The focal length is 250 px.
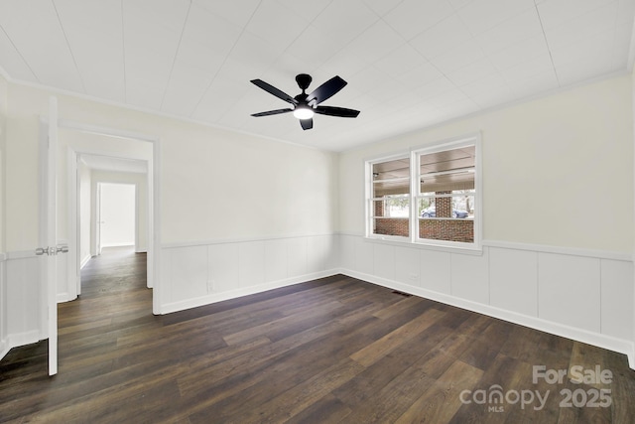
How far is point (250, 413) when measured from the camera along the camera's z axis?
5.41 feet

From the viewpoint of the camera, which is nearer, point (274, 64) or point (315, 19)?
point (315, 19)

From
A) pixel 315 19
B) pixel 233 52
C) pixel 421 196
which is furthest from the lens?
pixel 421 196

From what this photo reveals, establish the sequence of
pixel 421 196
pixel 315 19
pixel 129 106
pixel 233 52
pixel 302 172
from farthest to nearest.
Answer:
1. pixel 302 172
2. pixel 421 196
3. pixel 129 106
4. pixel 233 52
5. pixel 315 19

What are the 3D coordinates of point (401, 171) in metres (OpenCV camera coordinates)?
(1.48, -0.72, 4.45)

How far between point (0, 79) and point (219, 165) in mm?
2096

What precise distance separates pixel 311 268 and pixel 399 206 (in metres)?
2.00

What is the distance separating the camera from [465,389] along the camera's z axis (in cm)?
187

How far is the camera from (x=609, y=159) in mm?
2398

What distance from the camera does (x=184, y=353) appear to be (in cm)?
234

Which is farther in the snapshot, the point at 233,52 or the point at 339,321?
the point at 339,321

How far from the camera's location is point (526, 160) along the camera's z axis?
2.89m

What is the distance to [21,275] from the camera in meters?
2.50

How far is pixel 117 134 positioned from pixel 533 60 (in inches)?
168

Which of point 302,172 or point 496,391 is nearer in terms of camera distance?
point 496,391

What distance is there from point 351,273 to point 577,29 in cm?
426

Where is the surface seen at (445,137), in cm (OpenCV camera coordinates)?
(183, -106, 359)

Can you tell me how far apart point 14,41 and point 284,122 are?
244 cm

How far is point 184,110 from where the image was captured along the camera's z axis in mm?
3137

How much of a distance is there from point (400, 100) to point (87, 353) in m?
4.08

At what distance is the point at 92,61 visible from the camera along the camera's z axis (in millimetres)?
2121

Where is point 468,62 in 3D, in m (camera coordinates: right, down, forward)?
(1.29, -1.28, 2.15)

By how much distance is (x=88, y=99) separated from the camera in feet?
9.17
